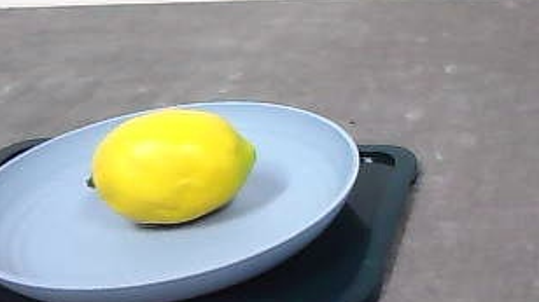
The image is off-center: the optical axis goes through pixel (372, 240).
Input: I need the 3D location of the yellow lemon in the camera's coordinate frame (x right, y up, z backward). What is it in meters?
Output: [-0.099, 0.036, -0.385]
